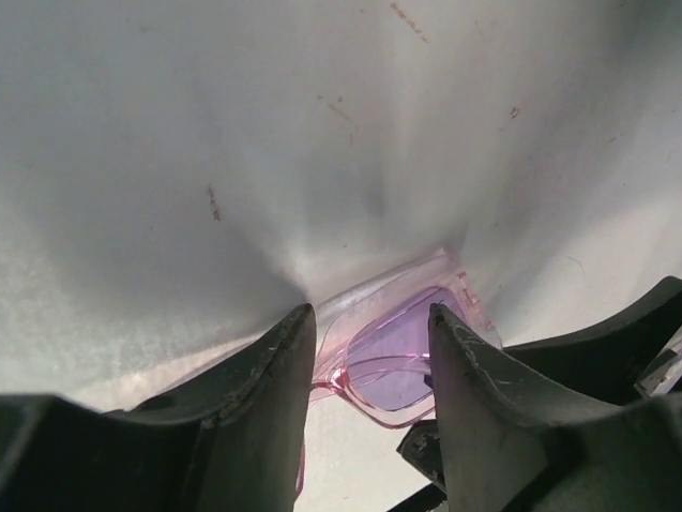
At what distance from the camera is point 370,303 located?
0.542 feet

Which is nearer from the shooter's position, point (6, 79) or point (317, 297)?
point (6, 79)

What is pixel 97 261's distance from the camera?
10.8cm

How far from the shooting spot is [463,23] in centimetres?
12.4

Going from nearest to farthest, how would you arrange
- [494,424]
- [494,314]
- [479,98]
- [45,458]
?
[45,458], [494,424], [479,98], [494,314]

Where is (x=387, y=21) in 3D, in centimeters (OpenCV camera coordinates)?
(1.1, -5.8, 11.3)

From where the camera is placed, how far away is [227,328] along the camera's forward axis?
0.139 m

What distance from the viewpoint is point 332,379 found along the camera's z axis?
0.556 feet

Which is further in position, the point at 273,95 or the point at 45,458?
the point at 273,95

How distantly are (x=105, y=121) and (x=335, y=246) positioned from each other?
7.1 cm

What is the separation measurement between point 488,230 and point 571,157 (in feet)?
0.157

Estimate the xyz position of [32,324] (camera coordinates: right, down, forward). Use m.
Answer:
(-0.069, 0.015, 0.108)

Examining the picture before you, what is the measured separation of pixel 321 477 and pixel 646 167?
227 millimetres

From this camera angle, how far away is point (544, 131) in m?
0.168

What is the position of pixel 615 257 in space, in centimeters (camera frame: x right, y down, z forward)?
(16.7, 0.1, 26.7)

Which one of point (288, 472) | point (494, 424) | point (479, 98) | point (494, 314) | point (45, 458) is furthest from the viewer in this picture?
point (494, 314)

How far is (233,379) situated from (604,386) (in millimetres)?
174

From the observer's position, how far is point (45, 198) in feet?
0.314

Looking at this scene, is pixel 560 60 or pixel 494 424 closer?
pixel 494 424

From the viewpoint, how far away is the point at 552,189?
19.1 cm

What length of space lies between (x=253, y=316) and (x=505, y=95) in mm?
107

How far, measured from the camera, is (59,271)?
105 mm

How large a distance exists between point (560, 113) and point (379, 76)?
0.087 metres
